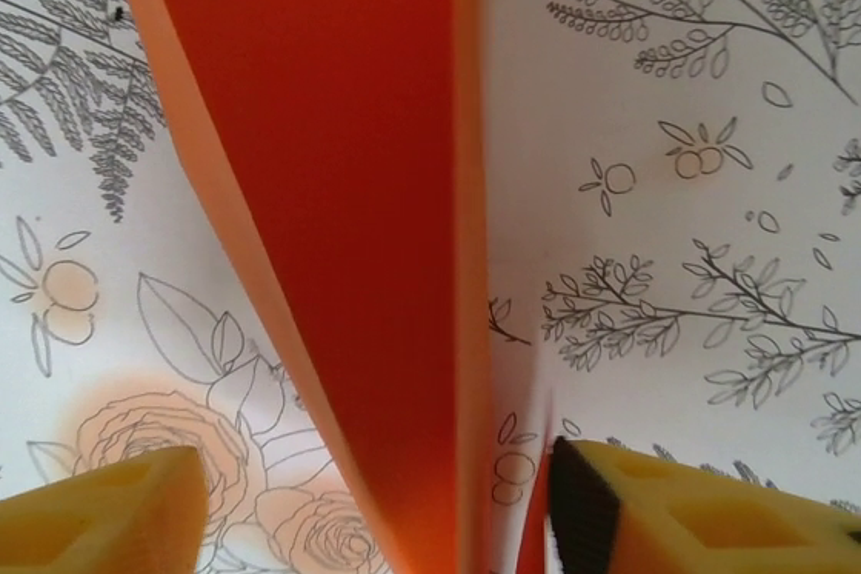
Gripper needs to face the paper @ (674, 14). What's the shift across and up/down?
The sideways and vertical offset from the gripper's axis to the paper @ (674, 14) is 5 centimetres right and 6 centimetres up.
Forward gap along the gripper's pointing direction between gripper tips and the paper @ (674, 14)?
The gripper's remaining advance to be level with the paper @ (674, 14) is 4 centimetres.
